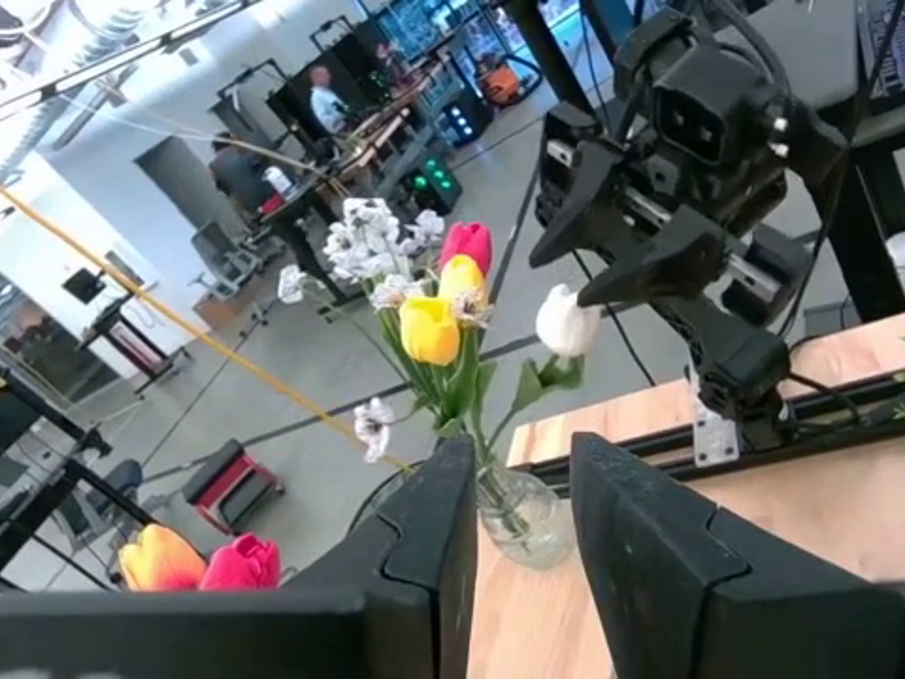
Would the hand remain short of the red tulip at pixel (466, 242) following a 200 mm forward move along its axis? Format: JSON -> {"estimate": true}
